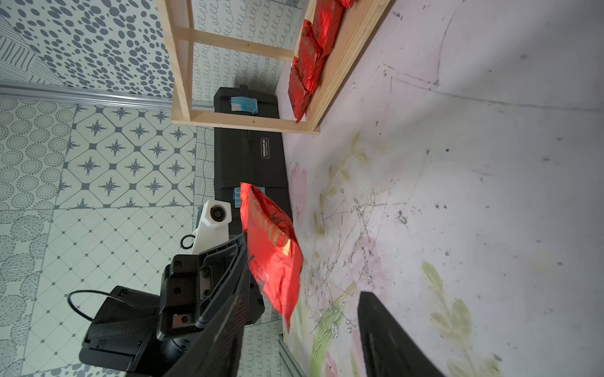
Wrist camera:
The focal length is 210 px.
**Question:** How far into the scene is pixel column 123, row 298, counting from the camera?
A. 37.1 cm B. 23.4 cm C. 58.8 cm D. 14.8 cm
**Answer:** B.

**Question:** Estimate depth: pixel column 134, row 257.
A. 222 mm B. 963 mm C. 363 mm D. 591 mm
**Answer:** D.

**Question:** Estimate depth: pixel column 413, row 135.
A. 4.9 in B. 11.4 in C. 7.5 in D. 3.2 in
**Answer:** C.

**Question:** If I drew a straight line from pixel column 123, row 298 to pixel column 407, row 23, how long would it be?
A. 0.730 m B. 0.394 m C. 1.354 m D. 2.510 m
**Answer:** B.

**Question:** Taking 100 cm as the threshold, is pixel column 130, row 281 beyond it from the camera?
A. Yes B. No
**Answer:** B.

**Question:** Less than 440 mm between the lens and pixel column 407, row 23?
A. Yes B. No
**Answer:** A.

